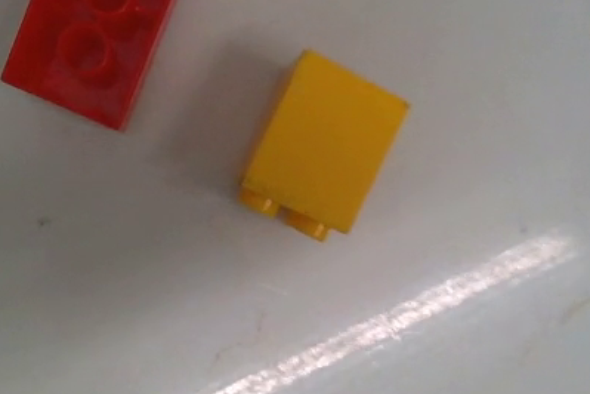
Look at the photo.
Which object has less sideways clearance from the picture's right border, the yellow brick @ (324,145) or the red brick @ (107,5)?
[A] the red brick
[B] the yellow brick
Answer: B
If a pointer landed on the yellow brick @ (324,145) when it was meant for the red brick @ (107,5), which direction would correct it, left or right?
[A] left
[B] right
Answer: A
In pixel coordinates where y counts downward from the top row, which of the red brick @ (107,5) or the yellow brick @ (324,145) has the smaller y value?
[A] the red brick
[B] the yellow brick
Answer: A
